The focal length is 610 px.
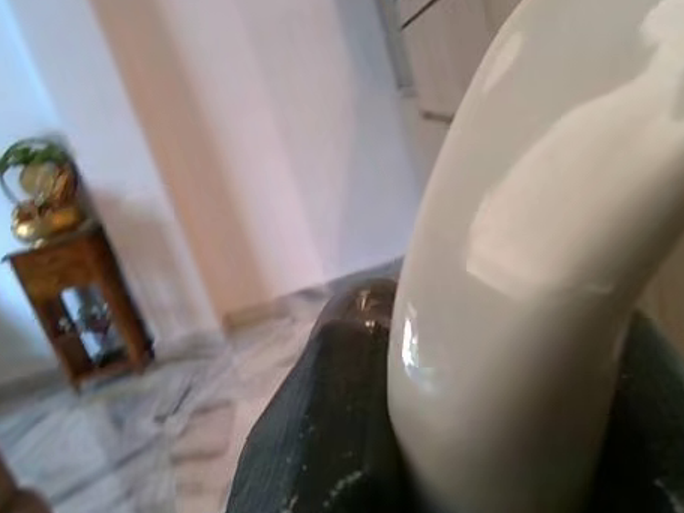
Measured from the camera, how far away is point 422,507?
2.38 inches

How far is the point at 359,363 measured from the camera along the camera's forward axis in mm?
63

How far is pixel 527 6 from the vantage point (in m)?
0.066

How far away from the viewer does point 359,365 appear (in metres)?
0.063

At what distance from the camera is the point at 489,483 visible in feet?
0.183

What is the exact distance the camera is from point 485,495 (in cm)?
5.6

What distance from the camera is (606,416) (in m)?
0.056

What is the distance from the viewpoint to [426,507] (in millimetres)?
60

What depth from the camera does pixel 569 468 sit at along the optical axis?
55 mm
